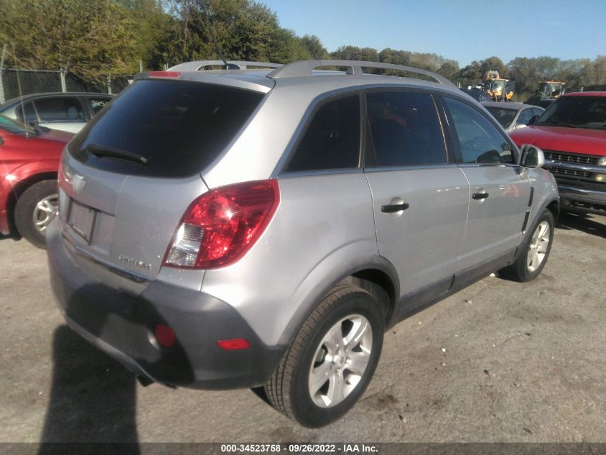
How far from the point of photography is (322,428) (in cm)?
262

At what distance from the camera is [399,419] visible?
2731mm

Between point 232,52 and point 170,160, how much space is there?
91.5 ft

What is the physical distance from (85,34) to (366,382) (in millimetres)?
18491

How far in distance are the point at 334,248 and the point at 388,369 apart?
126cm

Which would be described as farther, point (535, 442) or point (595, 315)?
point (595, 315)

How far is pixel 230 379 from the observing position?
2172 mm

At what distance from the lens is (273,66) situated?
3803mm

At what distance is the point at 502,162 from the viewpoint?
3950 millimetres

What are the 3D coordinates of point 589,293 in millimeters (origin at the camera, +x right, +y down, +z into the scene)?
(2729, 629, 4658)

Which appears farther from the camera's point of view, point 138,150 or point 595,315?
point 595,315

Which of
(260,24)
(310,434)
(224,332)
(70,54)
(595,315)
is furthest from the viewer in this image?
(260,24)

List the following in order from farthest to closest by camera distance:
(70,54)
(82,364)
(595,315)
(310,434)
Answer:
(70,54) > (595,315) > (82,364) > (310,434)

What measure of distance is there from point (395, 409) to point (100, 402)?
1670 mm

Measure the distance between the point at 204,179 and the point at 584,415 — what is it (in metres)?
2.55

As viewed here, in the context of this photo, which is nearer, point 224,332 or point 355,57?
point 224,332

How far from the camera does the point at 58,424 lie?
8.38 feet

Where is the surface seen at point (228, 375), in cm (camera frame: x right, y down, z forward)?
(-33, 65, 216)

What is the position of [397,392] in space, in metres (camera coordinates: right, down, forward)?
(0.57, 1.00, 2.97)

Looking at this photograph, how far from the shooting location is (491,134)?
12.9 feet

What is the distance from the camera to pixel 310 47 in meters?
75.6

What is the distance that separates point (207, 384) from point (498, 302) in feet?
10.1

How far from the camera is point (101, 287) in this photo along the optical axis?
2.28 metres
